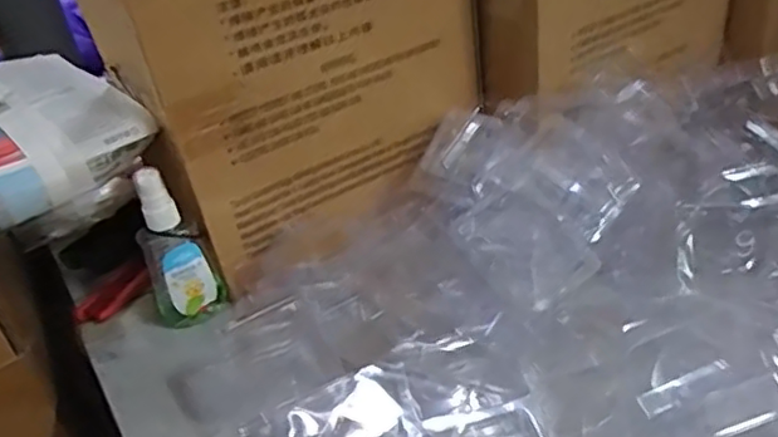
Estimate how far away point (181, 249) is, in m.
0.54
